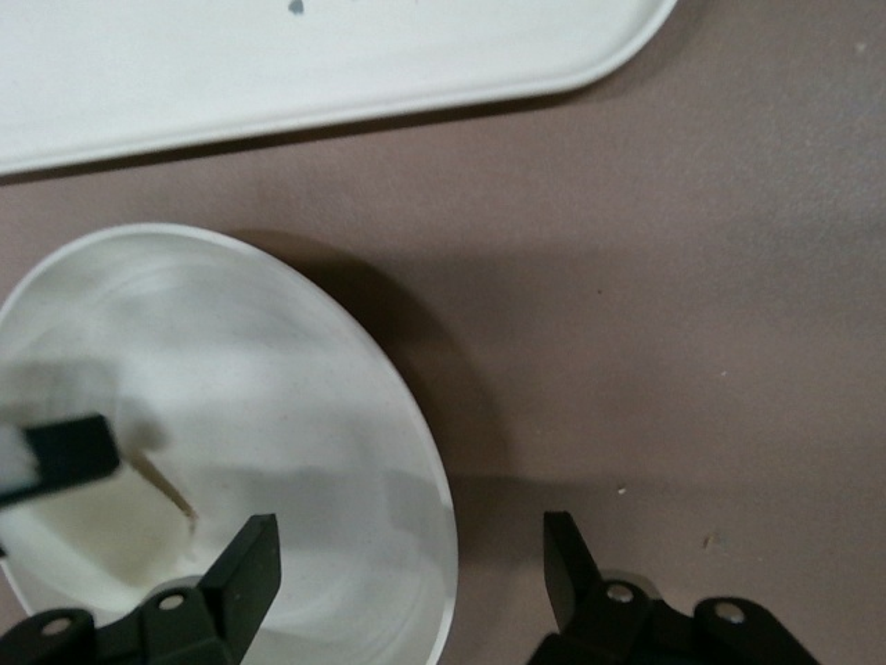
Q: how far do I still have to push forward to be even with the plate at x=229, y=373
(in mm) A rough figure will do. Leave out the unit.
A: 38
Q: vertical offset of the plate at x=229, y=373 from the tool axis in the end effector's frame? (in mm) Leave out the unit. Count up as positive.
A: 41
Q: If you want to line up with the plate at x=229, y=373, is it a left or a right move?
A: left
